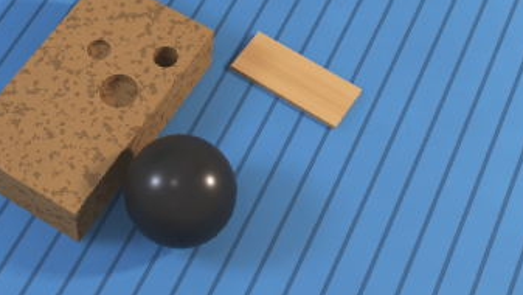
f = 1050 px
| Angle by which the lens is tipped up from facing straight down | 30° |
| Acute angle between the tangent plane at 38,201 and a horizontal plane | 89° |
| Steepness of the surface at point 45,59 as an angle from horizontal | 0° |
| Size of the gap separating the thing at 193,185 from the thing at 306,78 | 7 centimeters |
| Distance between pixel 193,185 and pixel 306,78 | 13 centimeters |
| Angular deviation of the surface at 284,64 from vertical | 90° |
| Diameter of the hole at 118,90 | 2 centimeters |
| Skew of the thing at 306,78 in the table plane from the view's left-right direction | 33° |
